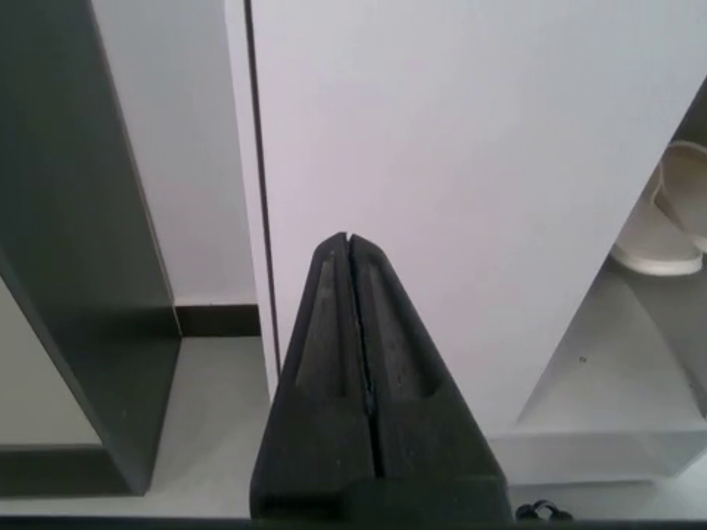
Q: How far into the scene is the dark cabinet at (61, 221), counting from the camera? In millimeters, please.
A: approx. 421 mm
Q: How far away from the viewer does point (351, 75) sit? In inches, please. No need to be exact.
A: approx. 11 in
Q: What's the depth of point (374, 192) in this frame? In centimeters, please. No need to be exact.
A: approx. 32 cm
